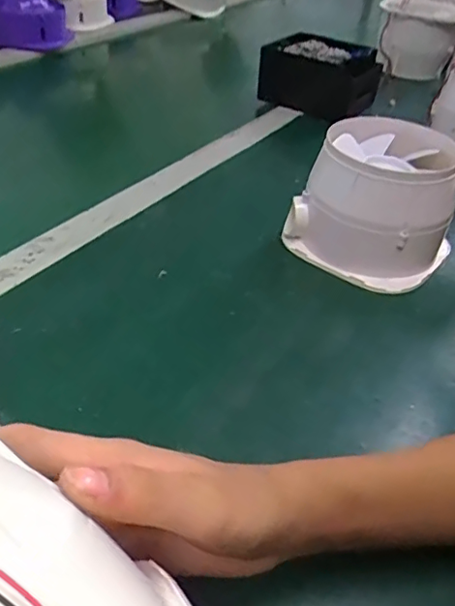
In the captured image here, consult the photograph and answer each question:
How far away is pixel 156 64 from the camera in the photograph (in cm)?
131.5

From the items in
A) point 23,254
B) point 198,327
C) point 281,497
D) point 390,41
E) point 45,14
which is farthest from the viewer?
point 390,41

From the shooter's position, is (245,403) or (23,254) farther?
(23,254)

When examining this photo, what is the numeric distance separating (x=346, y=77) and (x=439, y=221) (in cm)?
37.8

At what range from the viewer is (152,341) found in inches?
16.60

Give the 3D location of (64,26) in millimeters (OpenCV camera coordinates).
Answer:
(-264, -447, 932)

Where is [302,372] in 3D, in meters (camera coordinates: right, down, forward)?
(0.052, 0.048, 0.397)

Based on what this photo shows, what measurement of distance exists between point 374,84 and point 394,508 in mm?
696

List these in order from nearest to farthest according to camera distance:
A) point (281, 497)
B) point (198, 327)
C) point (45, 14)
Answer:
point (281, 497) → point (198, 327) → point (45, 14)

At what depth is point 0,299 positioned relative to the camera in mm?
431

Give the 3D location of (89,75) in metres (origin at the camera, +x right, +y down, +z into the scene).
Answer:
(-0.263, -0.434, 1.097)

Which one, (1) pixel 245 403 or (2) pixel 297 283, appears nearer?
(1) pixel 245 403

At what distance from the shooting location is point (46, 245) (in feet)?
1.611

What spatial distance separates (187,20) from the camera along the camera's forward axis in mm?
1182

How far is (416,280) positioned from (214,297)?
17.8 cm

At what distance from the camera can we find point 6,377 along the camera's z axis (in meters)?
0.368

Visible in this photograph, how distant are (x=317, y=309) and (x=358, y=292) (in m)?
0.053

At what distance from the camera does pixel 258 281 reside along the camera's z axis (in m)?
0.487

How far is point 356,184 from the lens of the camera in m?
0.455

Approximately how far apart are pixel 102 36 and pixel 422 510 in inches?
37.18

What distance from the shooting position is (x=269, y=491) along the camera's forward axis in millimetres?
239

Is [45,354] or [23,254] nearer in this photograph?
[45,354]

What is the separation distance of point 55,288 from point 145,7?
0.952 meters
